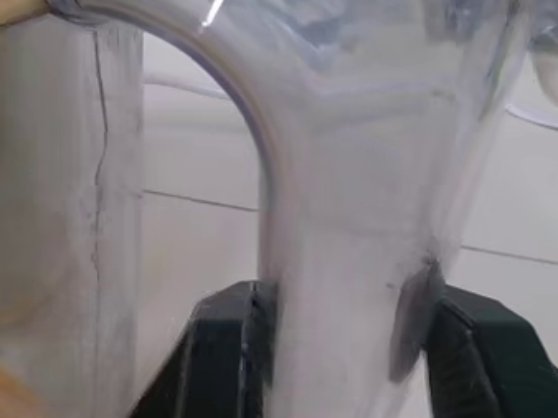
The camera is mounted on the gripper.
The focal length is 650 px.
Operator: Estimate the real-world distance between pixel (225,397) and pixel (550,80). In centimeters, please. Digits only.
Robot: 42.6
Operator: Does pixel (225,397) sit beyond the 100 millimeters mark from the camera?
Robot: no
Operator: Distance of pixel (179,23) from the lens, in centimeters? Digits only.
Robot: 7.1
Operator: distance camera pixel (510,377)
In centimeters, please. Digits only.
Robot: 6.9
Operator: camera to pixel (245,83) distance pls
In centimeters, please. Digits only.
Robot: 7.9
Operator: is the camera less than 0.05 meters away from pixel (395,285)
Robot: no
